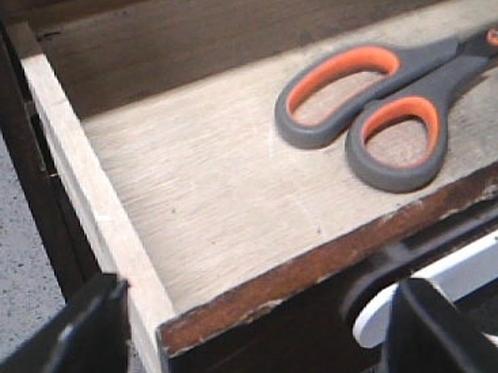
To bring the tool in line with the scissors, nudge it right.
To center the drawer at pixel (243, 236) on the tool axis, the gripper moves 0.5 cm to the left and 5.7 cm down.
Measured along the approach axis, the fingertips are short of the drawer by 13.2 cm.
